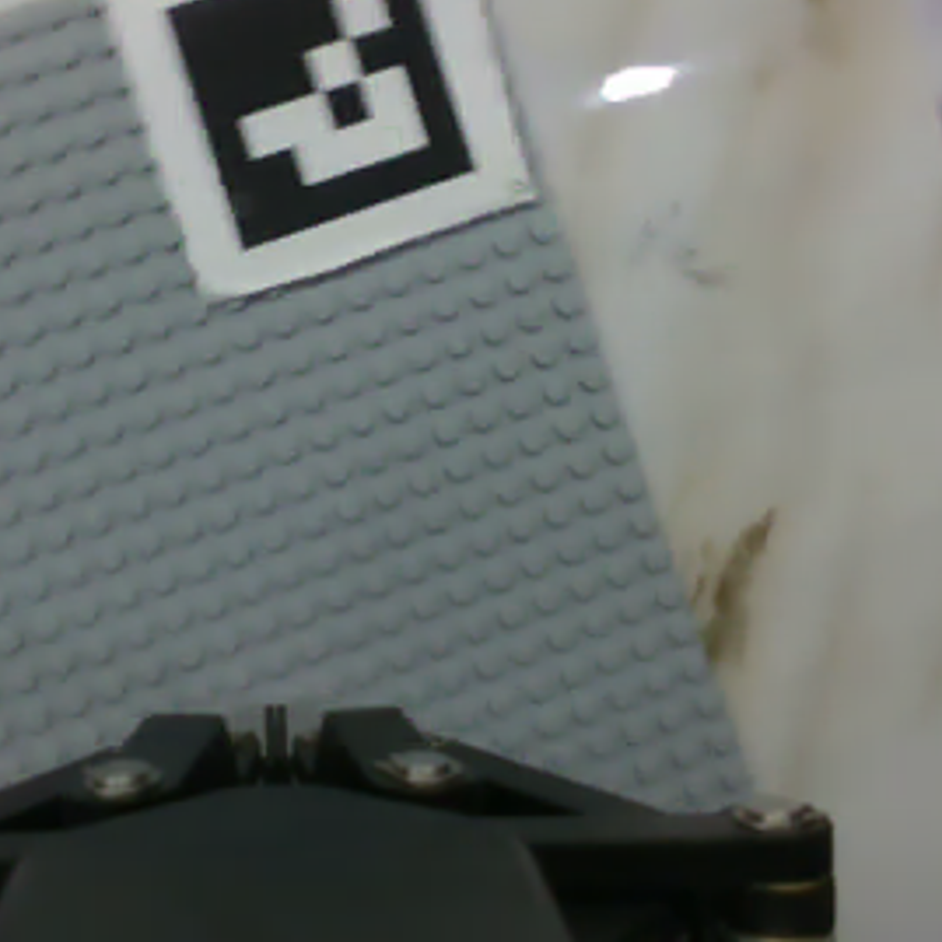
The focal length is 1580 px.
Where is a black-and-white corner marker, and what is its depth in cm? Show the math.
Pixel: (309, 61)
Opposite edges: (152, 150), (492, 40)
Apparent span = √((492 − 152)² + (150 − 40)²) = 357 px
True span ≈ 7.2 cm
Depth = focal length × true span / apparent span = 1580 × 7.2 / 357 = 31.9 cm
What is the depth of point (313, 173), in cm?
31.5
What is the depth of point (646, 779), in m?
0.328
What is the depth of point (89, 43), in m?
0.310
